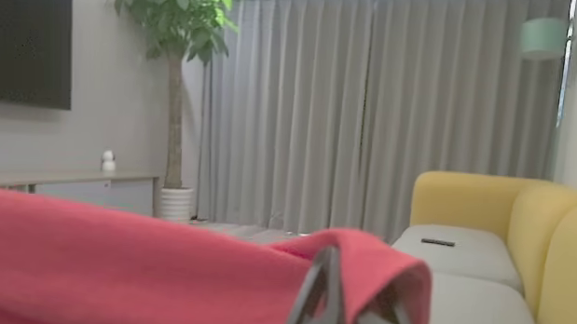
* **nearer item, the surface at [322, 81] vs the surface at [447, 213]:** surface at [447, 213]
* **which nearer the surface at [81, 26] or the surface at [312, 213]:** surface at [81, 26]
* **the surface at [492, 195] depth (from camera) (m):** 2.6
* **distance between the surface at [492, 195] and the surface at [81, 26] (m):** 2.8
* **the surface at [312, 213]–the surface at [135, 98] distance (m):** 1.7
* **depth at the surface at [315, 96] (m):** 4.0
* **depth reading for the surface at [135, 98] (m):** 3.7
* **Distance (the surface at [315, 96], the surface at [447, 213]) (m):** 1.7
